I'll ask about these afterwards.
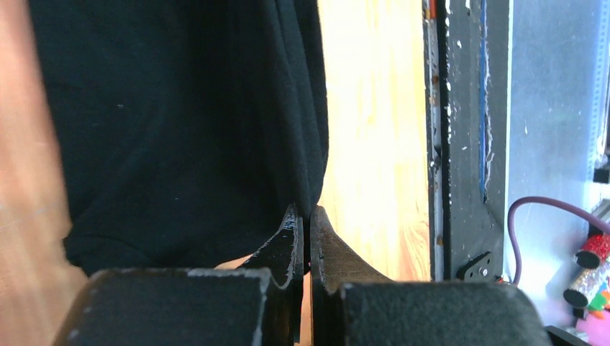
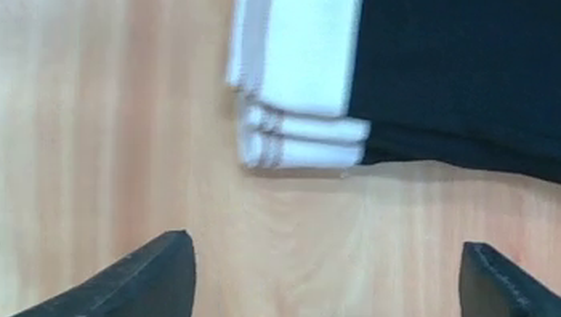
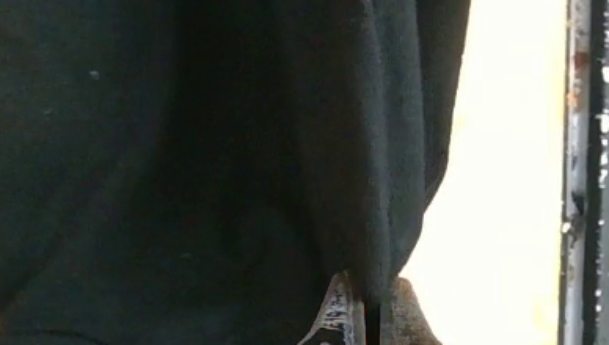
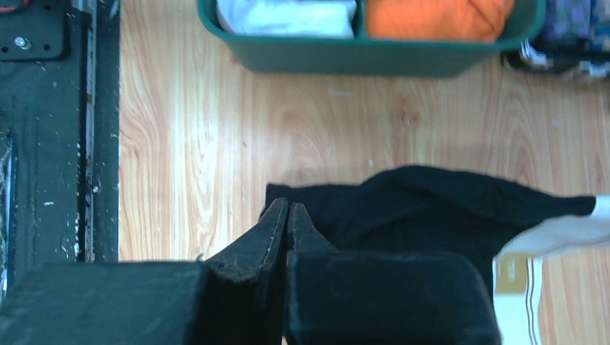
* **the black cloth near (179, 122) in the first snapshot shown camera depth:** 167 millimeters
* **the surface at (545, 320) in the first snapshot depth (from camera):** 572 millimeters
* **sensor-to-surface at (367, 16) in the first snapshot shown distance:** 234 millimeters
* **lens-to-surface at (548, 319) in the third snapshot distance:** 310 millimeters
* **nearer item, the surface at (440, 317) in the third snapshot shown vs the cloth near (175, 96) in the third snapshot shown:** the cloth near (175, 96) in the third snapshot shown
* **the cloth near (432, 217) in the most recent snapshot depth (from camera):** 227 millimeters
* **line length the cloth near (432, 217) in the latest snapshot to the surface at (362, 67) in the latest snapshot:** 134 millimeters
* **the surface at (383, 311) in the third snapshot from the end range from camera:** 224 millimeters
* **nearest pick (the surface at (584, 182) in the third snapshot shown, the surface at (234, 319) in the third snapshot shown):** the surface at (234, 319) in the third snapshot shown
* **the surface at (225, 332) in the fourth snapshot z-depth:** 45 millimeters
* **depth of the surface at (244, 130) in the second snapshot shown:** 202 millimeters
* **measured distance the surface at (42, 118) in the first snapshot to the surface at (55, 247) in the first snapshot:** 58 millimeters
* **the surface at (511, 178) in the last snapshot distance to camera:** 280 millimeters
